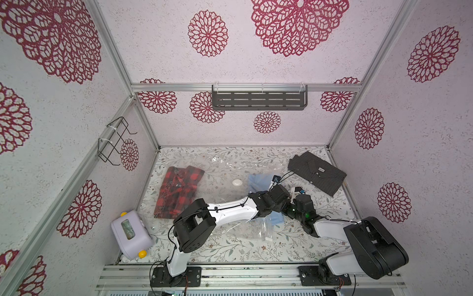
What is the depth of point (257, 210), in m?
0.596
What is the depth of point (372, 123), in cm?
91.5
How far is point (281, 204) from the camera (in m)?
0.767
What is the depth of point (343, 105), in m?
1.052
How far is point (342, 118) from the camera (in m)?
1.103
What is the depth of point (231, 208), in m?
0.548
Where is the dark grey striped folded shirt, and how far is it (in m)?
(313, 169), 1.095 m
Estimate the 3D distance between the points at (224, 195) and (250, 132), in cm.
45.8
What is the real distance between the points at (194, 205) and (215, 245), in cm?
42.0
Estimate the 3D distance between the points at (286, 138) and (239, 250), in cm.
77.3
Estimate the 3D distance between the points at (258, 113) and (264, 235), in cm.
68.3
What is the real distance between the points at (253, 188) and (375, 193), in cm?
59.7
